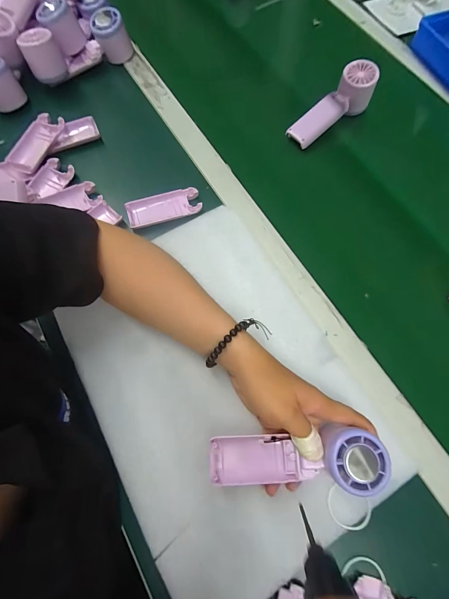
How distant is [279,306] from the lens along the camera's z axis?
0.38m

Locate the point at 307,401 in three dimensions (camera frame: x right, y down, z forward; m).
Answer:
(0.078, 0.095, 0.273)

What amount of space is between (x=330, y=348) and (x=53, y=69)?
0.60 m

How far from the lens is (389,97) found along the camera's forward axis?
656mm

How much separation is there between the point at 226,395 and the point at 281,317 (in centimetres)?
11.6

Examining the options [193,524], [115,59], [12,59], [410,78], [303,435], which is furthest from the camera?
[410,78]

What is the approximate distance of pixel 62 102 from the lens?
1.694 ft

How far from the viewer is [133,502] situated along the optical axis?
0.987ft

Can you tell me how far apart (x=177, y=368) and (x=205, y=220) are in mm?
207

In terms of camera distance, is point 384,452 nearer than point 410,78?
Yes

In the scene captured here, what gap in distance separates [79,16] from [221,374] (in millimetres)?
685

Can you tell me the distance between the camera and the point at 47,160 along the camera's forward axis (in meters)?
0.44

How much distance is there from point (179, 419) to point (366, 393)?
0.728 feet

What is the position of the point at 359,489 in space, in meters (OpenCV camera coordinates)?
(0.120, 0.169, 0.260)

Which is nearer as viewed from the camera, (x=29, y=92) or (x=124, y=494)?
(x=124, y=494)

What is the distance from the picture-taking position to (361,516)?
298mm

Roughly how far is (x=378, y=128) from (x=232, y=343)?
728 mm

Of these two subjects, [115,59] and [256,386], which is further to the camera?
[115,59]

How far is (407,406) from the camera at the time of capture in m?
0.34

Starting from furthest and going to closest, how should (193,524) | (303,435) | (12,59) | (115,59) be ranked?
(115,59)
(12,59)
(193,524)
(303,435)

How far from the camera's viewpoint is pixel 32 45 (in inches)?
17.76

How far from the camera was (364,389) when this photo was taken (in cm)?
34.7

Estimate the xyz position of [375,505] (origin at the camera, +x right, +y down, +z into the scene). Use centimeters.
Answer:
(15.6, 21.3, 30.2)
